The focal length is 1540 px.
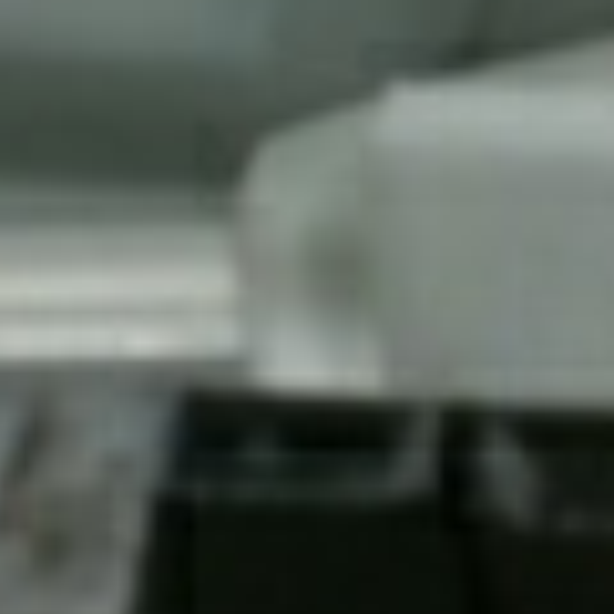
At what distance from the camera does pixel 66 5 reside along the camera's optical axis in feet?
0.251

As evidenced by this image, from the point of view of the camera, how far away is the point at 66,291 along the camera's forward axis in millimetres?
74

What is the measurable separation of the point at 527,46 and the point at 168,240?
0.020 m

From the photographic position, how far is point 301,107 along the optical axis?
0.257ft

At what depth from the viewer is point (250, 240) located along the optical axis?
7.2 centimetres

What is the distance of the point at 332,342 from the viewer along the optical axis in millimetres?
72

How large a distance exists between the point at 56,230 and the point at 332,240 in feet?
0.045

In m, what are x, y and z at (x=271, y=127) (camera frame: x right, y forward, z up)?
(-0.002, 0.079, 0.009)

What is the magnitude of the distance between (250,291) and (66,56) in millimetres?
16

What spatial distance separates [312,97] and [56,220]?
1.4 cm

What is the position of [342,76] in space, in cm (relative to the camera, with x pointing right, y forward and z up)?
(0.2, 7.7, 1.2)

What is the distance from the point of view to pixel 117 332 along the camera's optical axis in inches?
2.94

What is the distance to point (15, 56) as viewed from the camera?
0.078m

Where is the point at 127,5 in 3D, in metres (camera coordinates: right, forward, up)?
(-0.009, 0.076, 0.015)

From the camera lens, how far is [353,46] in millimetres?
77

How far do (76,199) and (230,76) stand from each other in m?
0.011

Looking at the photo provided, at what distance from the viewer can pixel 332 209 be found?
0.229 feet
